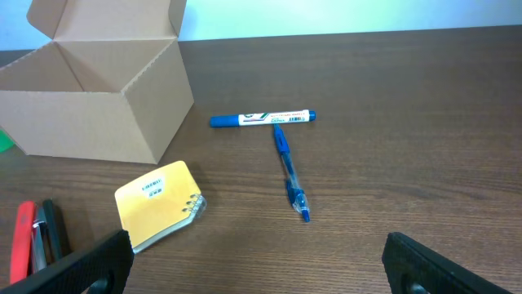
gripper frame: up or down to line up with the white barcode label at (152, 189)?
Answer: down
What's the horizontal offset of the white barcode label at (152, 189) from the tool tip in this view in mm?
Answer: left 111 mm
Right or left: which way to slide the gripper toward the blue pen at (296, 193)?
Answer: right
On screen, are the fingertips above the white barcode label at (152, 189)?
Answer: no
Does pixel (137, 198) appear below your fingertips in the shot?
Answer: no
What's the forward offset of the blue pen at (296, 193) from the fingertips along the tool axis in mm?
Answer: 149 mm
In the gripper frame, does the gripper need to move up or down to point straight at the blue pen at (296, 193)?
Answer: down
